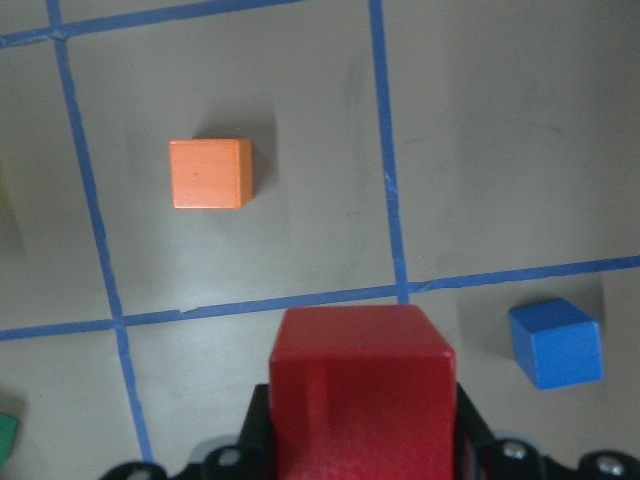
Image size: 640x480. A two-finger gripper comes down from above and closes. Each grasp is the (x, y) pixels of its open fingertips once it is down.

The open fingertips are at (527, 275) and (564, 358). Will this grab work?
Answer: No

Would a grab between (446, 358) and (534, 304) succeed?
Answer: No

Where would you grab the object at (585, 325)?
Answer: [[497, 325], [603, 351]]

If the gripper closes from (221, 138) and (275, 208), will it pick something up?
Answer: No

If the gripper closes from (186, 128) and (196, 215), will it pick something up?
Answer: Yes

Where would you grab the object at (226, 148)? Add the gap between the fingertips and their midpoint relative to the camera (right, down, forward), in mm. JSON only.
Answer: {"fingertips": [[212, 217], [220, 125]], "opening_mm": 70, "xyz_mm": [-81, -52, 356]}

